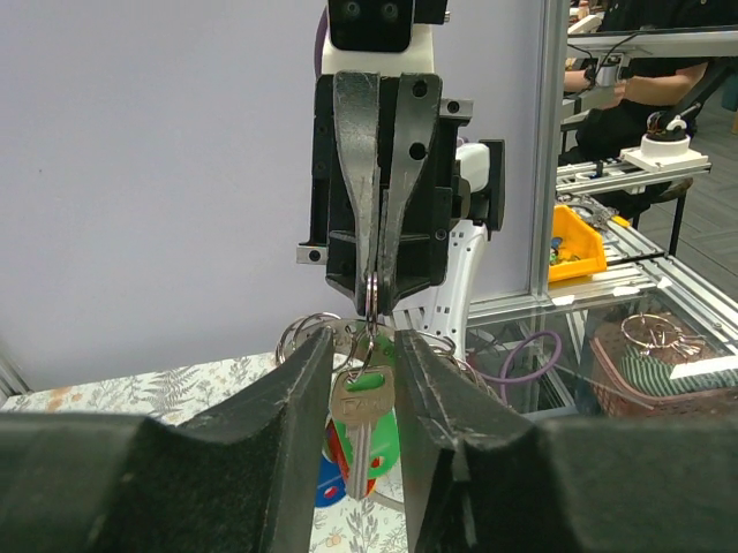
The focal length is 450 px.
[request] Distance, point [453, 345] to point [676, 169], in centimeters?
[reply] 105.0 centimeters.
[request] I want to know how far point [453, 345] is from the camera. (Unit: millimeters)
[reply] 517 millimeters.
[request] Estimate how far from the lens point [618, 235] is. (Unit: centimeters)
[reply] 100.3 centimeters.
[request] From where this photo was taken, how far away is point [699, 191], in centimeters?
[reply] 295.6 centimeters.
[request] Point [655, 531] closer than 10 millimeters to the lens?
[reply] No.
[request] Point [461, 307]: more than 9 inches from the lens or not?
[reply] Yes.
